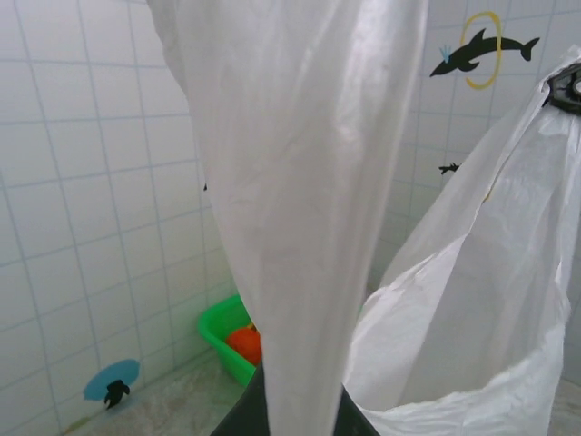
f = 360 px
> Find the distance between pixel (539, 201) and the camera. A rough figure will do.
0.24m
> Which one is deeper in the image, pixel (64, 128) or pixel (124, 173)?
Pixel (124, 173)
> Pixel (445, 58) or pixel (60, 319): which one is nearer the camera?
Pixel (60, 319)
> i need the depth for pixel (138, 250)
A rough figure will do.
0.57m
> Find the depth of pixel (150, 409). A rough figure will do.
0.57m
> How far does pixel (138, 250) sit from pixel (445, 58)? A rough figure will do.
0.69m
